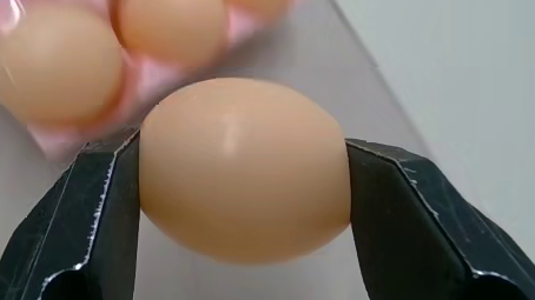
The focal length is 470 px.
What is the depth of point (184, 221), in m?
0.09
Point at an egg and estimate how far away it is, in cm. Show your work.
Location: (244, 167)
Opposite edges: (139, 171), (349, 171)
Size in the image = 349 − 139 = 210 px
Actual size ≈ 4.3 cm
Depth = focal length × actual size / size in the image = 470 × 4.3 / 210 = 9.6 cm
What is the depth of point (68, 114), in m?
0.14
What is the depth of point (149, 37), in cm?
16.4
